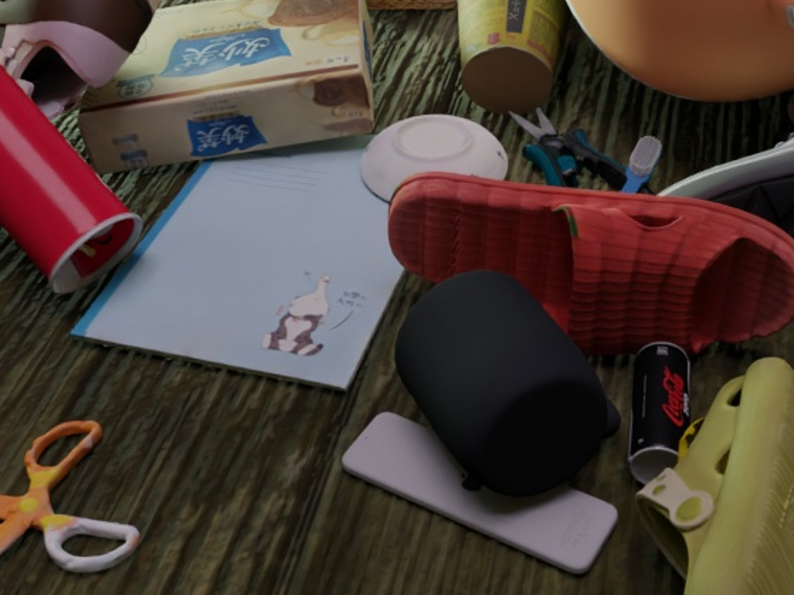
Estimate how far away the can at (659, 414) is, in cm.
70.4
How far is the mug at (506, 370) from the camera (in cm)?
68.8
